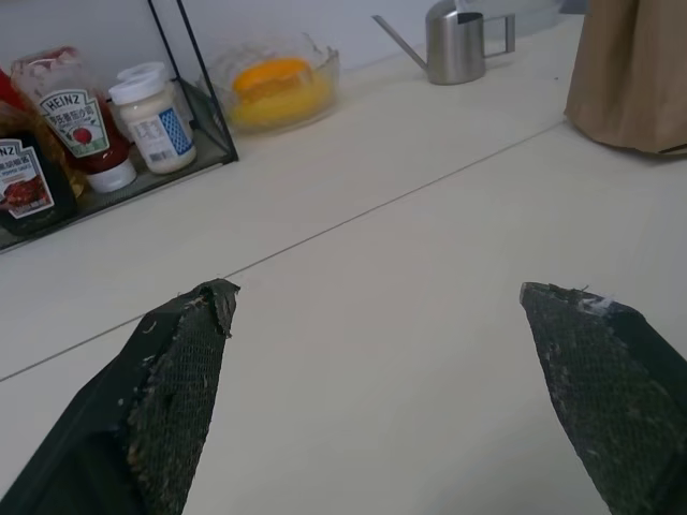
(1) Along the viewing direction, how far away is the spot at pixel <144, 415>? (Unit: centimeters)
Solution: around 6 centimeters
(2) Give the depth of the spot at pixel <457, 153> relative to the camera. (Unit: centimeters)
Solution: around 38 centimeters
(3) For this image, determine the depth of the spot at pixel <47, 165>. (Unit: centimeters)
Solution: around 41 centimeters
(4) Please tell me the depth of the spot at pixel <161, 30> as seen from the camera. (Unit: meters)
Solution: around 0.54 meters
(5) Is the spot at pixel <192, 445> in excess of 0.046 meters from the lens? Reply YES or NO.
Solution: YES
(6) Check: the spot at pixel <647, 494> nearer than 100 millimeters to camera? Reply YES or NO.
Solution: YES
